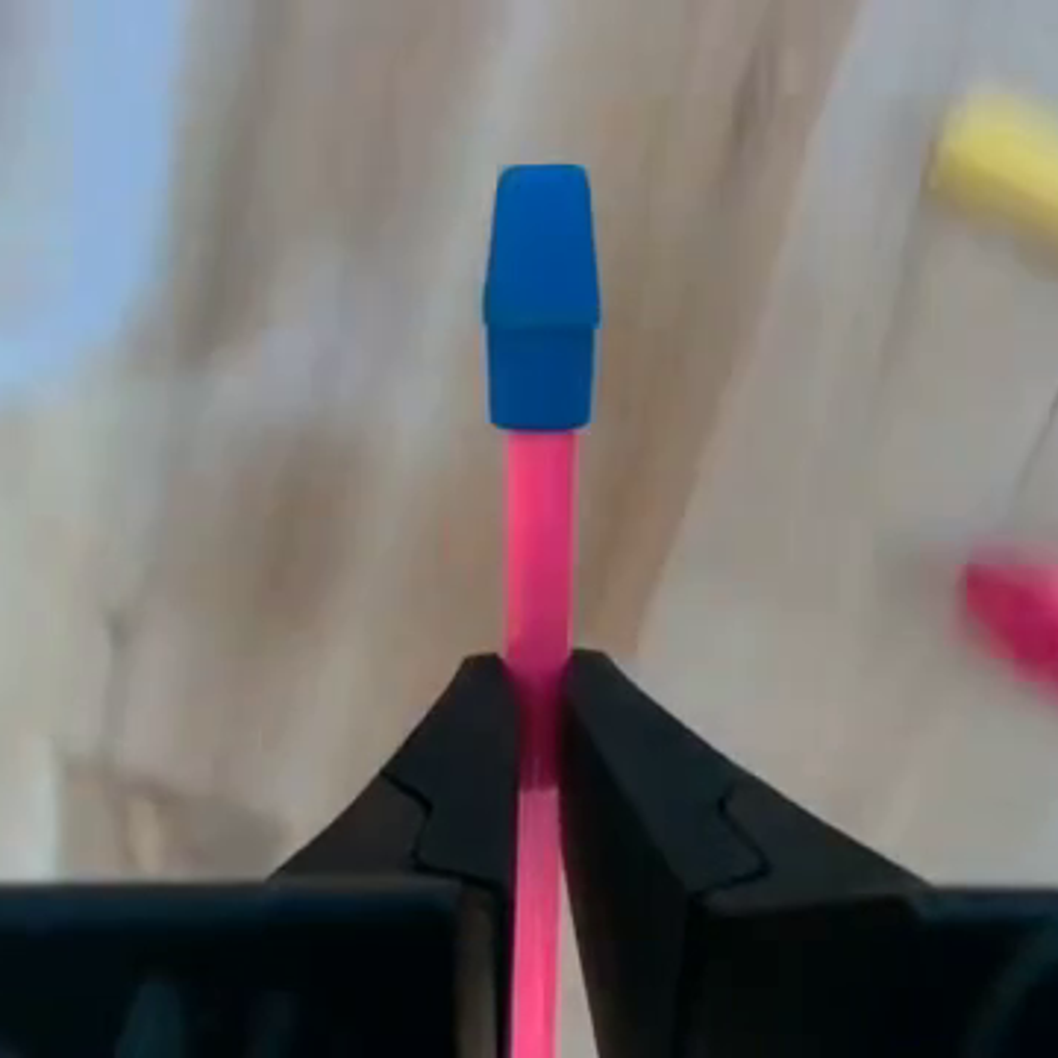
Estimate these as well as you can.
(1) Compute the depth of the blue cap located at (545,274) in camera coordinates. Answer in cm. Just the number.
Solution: 8.7
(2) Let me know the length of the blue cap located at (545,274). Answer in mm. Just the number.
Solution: 24
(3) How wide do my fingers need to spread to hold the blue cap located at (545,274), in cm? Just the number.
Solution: 1.0
